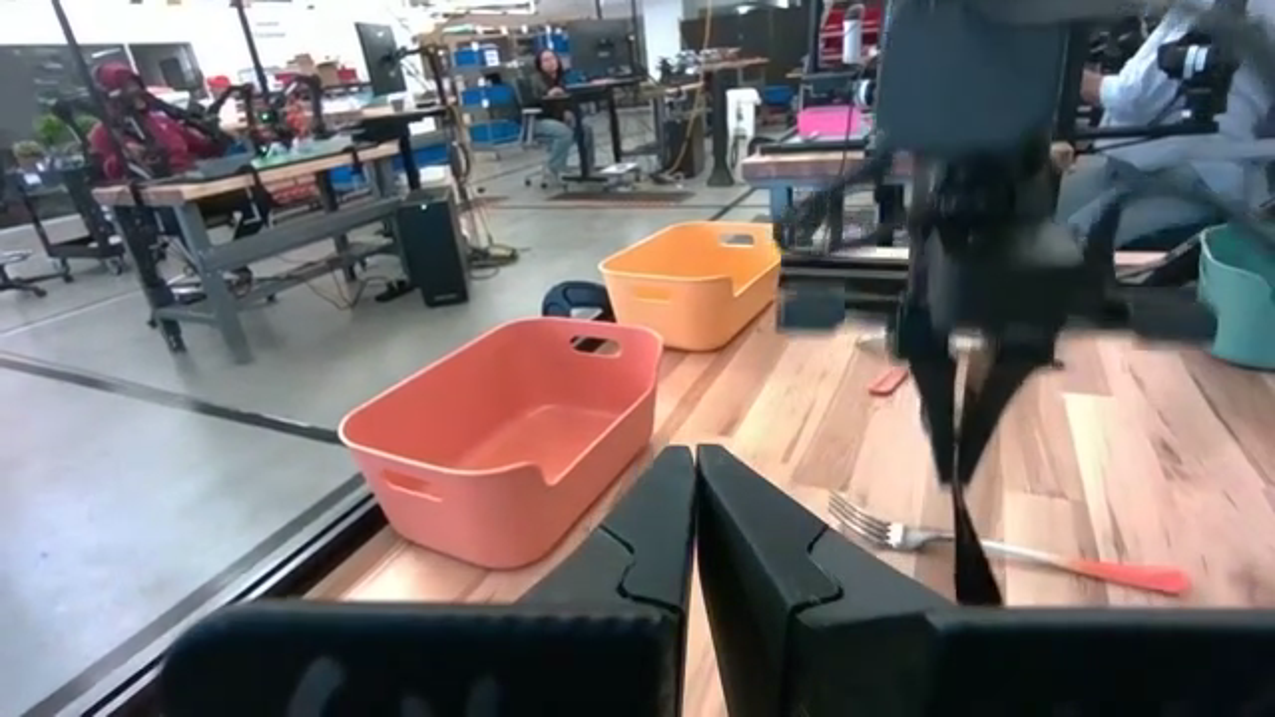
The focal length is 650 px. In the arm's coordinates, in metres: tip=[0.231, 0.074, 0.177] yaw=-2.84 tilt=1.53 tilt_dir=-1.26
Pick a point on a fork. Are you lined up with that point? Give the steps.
Fork: at (887, 534)
Going straight down, the gripper lands: below the image
Offset right in the image ~ 0.109 m
Offset up in the image ~ 0.209 m
Image right, in the arm's axes = (cos(yaw), sin(yaw)) = (cos(-2.84), sin(-2.84)) = (-0.955, -0.297)
Image up, in the arm's axes = (-sin(yaw), cos(yaw)) = (0.297, -0.955)
Move = offset right * image right + offset up * image up = 0.109 * (-0.955, -0.297) + 0.209 * (0.297, -0.955) = (-0.042, -0.232) m
Target = tip + move = (0.231, 0.074) + (-0.042, -0.232) = (0.189, -0.158) m
Length of the move = sqrt((-0.042)**2 + (-0.232)**2) = 0.236 m
Lined up (within 0.02 m)? 0.236 >= 0.02, so no
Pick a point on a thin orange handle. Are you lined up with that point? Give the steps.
Thin orange handle: at (1152, 578)
Going straight down, the gripper lands: below the image
Offset right in the image ~ 0.224 m
Offset up in the image ~ 0.160 m
Image right, in the arm's axes = (cos(yaw), sin(yaw)) = (cos(-2.84), sin(-2.84)) = (-0.955, -0.297)
Image up, in the arm's axes = (-sin(yaw), cos(yaw)) = (0.297, -0.955)
Move = offset right * image right + offset up * image up = 0.224 * (-0.955, -0.297) + 0.160 * (0.297, -0.955) = (-0.166, -0.219) m
Target = tip + move = (0.231, 0.074) + (-0.166, -0.219) = (0.065, -0.145) m
Length of the move = sqrt((-0.166)**2 + (-0.219)**2) = 0.275 m
Lined up (within 0.02 m)? 0.275 >= 0.02, so no
